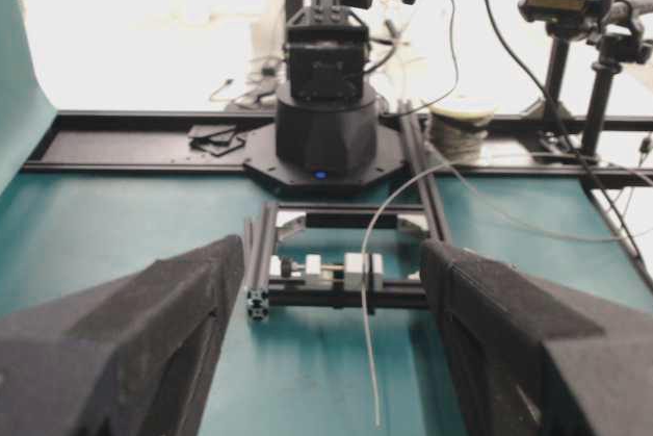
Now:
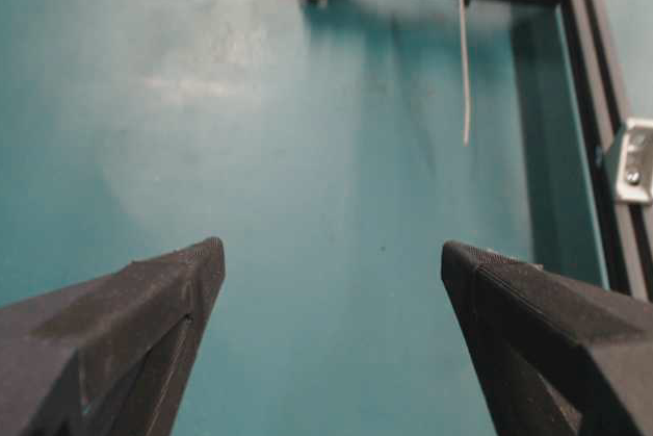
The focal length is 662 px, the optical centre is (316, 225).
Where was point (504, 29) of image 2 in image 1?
[404, 329]
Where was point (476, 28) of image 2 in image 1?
[382, 330]
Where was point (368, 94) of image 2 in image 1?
[303, 389]
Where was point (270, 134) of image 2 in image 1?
[229, 428]
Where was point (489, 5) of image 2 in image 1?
[391, 313]
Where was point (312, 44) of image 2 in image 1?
[259, 352]
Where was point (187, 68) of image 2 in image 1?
hidden
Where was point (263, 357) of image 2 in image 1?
out of view
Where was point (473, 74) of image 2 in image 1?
[382, 366]
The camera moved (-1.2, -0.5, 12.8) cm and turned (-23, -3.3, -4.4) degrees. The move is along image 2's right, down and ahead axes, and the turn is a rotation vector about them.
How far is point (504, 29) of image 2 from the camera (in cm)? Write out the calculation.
In image 1: (404, 329)
Lens distortion: small
With the camera's turn undone = (404, 329) rotated by (23, 3.3, 4.4) degrees = (447, 67)
Shift in x = 447 - 504 = -57 px
Pixels from centre = 447 - 316 = 131 px
Depth = (focal length · move right - pixels from centre · move ahead) / shift = (662 · (-1.2) - 131 · 12.8) / (-57) = (-794.4 - 1676.8) / (-57) = -2471.2 / (-57) = 43.4 cm
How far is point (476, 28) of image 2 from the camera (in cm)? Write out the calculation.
In image 1: (382, 330)
Lens distortion: small
With the camera's turn undone = (382, 330) rotated by (23, 3.3, 4.4) degrees = (425, 67)
Shift in x = 425 - 476 = -51 px
Pixels from centre = 425 - 316 = 109 px
Depth = (focal length · move right - pixels from centre · move ahead) / shift = (662 · (-1.2) - 109 · 12.8) / (-51) = (-794.4 - 1395.2) / (-51) = -2189.6 / (-51) = 42.9 cm
